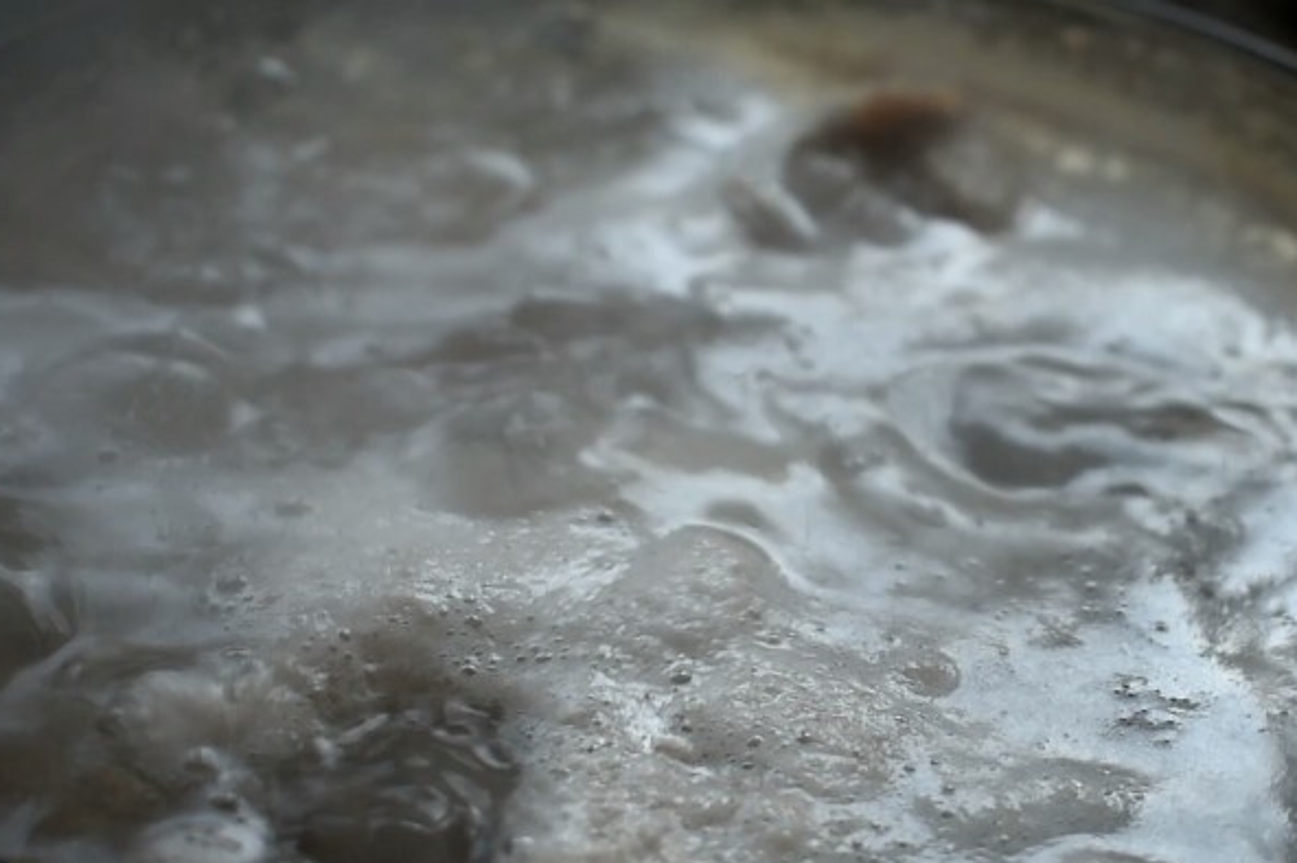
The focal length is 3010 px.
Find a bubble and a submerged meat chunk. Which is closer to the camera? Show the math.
Bubble: at (402, 802), depth ≈ 37.0 cm
Submerged meat chunk: at (901, 169), depth ≈ 50.4 cm
Comparison: 37.0 < 50.4
Closer to the camera: bubble
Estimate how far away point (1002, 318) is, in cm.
47.8
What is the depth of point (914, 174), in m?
0.503
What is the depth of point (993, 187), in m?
0.502
